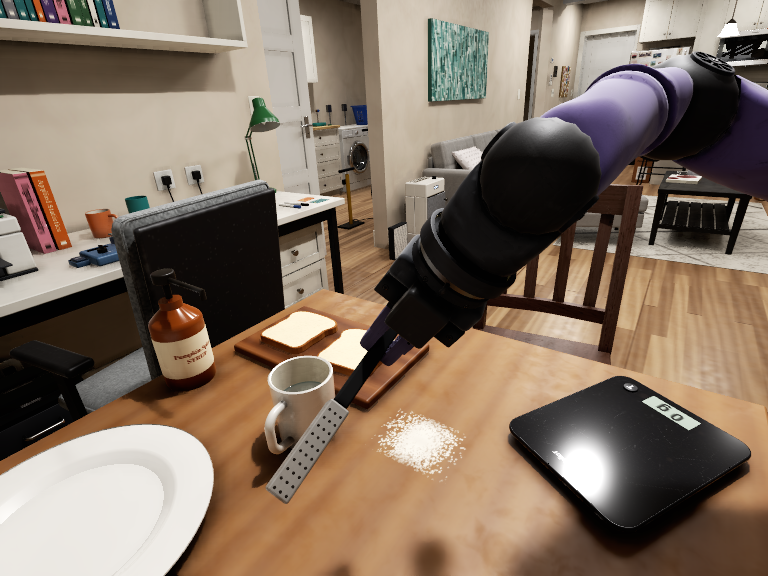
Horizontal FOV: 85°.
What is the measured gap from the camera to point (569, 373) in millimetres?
640

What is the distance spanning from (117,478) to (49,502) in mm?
66

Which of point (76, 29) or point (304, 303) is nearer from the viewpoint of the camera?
point (304, 303)

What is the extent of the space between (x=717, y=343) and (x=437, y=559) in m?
2.254

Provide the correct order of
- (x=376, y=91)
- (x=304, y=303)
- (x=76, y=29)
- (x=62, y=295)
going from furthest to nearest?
1. (x=376, y=91)
2. (x=76, y=29)
3. (x=62, y=295)
4. (x=304, y=303)

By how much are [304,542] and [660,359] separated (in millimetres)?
2027

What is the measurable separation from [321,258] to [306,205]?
0.307 metres

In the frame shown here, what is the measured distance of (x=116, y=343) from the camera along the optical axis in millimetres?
1866

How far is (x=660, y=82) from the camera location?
301mm

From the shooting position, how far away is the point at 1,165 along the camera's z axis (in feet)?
4.715

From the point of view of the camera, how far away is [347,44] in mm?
6142

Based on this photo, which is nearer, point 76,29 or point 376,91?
point 76,29

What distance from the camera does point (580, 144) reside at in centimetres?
20.8

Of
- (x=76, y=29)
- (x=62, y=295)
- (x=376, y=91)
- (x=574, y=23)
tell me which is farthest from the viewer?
(x=574, y=23)

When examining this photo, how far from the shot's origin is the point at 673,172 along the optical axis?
12.111ft

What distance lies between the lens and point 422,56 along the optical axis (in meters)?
3.395

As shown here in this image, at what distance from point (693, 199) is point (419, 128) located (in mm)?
3269

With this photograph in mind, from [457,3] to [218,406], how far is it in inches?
164.42

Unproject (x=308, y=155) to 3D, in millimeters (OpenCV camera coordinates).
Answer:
(-559, -980, 3081)

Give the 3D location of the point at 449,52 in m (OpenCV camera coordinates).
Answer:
(0.576, -2.070, 3.659)

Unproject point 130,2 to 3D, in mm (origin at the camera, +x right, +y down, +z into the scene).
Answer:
(-1008, -1135, 1655)

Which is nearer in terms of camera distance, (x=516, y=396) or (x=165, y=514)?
(x=165, y=514)

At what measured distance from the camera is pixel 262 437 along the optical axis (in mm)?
548
